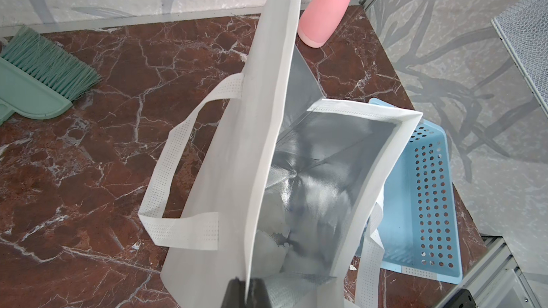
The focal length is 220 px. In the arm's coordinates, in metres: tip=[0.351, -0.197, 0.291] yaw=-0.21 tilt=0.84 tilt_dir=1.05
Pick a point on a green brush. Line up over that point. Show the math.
Green brush: at (34, 78)
Where the gripper would land: (191, 256)
Error right in the image ≈ -0.251 m
Error up in the image ≈ 0.243 m
Image right, in the arm's axes = (cos(yaw), sin(yaw)) = (cos(-0.21), sin(-0.21)) = (0.978, -0.208)
Image up, in the arm's axes = (-sin(yaw), cos(yaw)) = (0.208, 0.978)
Move = error right × image right + error up × image up = -0.251 × (0.978, -0.208) + 0.243 × (0.208, 0.978) = (-0.195, 0.290) m
Target = tip + move = (0.351, -0.197) + (-0.195, 0.290) = (0.156, 0.093) m
Distance to move = √((-0.195)² + 0.290²) = 0.349 m
Lined up to begin with (within 0.02 m)? 0.349 ≥ 0.02, so no
